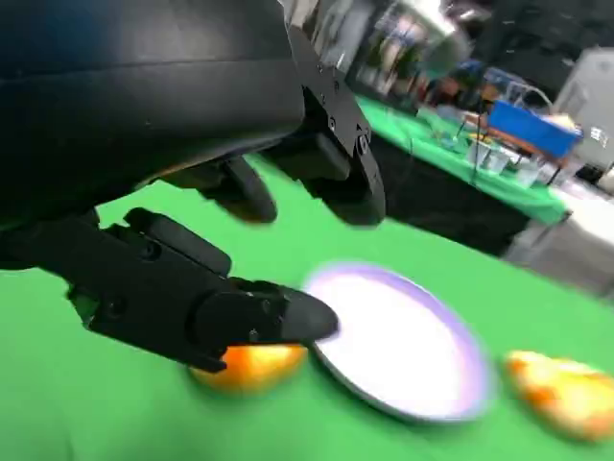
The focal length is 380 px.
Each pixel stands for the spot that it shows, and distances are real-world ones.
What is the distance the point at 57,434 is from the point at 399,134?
911mm

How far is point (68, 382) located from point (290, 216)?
13.43 inches

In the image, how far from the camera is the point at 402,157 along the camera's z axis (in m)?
0.999

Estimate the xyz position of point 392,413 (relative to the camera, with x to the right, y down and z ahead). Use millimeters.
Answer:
(65, 146, 302)

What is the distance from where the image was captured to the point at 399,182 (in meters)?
1.032

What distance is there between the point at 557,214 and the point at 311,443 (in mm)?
980

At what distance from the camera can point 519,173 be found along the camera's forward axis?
3.356 ft

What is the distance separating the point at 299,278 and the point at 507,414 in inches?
9.81

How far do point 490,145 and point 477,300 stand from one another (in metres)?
0.607

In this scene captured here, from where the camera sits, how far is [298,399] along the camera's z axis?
28.9 centimetres

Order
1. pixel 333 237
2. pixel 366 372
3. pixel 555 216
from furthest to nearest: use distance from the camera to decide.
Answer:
pixel 555 216 → pixel 333 237 → pixel 366 372

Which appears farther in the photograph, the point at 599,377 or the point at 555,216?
the point at 555,216

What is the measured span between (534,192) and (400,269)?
667 millimetres

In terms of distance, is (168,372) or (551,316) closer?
(168,372)

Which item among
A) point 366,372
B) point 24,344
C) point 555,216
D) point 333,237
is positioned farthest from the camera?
point 555,216

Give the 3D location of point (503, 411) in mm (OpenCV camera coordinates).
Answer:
(190, 179, 372)

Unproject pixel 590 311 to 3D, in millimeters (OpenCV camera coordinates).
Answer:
(518, 149, 695)

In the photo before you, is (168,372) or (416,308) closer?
(168,372)

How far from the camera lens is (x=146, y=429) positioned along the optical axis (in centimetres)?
22.7

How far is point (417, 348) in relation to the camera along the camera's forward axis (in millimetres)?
392

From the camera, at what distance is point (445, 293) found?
53.1 centimetres

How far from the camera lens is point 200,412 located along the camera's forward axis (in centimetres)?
25.0

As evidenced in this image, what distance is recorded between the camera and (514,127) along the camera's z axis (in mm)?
1052
